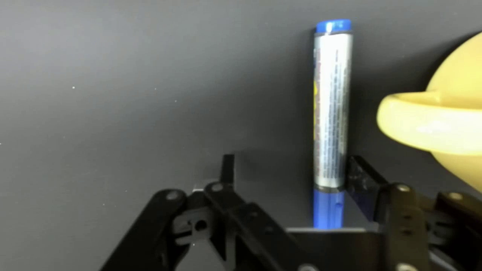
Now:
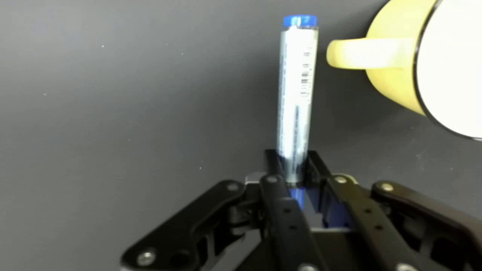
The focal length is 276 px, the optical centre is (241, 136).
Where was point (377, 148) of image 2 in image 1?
hidden
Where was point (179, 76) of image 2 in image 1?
[170, 129]
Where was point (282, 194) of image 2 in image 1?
on the gripper
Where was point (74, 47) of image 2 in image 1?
[37, 87]
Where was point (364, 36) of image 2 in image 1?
[424, 88]
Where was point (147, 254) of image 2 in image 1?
on the gripper
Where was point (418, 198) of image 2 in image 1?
on the gripper
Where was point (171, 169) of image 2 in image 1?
hidden
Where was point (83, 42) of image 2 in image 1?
[48, 82]
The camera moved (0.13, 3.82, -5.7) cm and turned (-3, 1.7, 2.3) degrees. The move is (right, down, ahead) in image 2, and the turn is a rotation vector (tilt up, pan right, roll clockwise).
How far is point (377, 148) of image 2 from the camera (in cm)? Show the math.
Same point in image 1: hidden, so can't triangulate
Depth ≈ 24.5 cm
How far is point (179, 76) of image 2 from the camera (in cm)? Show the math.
Same point in image 1: (170, 129)
Lens distortion: small
Without the rotation = (170, 129) rotated by (3, -1.7, -2.3) degrees = (160, 117)
Shift in y = 117 - 76 = 41 px
Pixels from centre = 117 - 136 = -19 px
Depth = (focal length × move down - pixels from centre × move ahead) / shift = (276 × 3.82 - (-19) × (-5.7)) / 41 = (1054.32 - 108.3) / 41 = 946.02 / 41 = 23.1 cm
